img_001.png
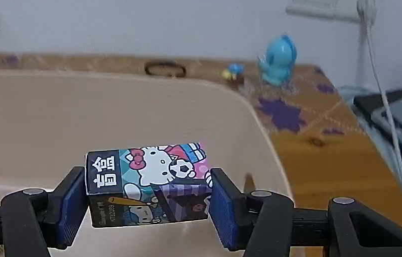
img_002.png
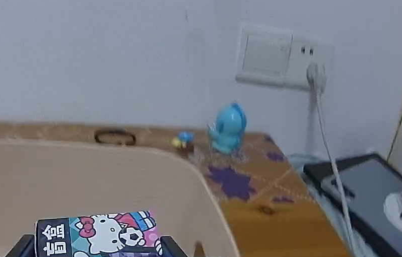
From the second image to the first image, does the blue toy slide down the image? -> no
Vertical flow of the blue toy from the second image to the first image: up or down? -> up
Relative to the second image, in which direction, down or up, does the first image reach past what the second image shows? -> down
